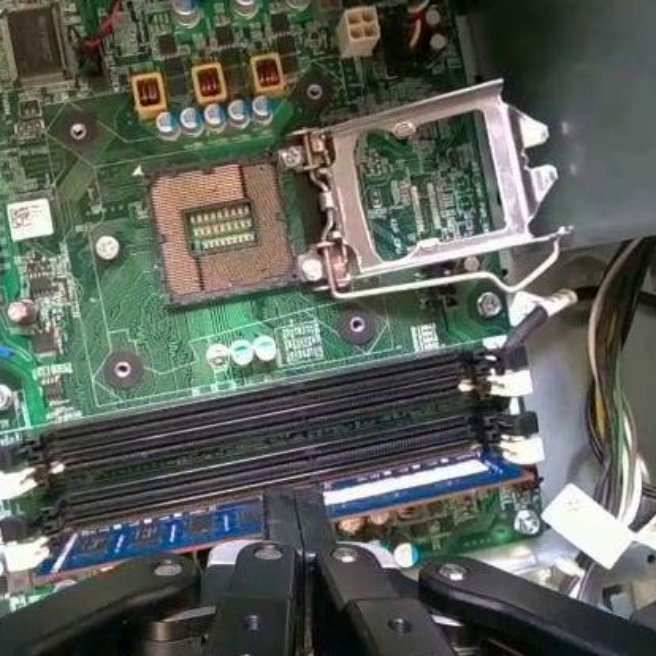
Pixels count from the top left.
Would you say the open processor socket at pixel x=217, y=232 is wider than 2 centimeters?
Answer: yep
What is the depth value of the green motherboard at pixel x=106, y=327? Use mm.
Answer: 194 millimeters
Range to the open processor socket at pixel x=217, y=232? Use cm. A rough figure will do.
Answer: 20 centimeters
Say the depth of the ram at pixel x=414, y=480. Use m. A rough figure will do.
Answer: 0.18 meters
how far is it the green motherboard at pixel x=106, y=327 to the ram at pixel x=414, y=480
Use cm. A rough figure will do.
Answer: 10 centimeters
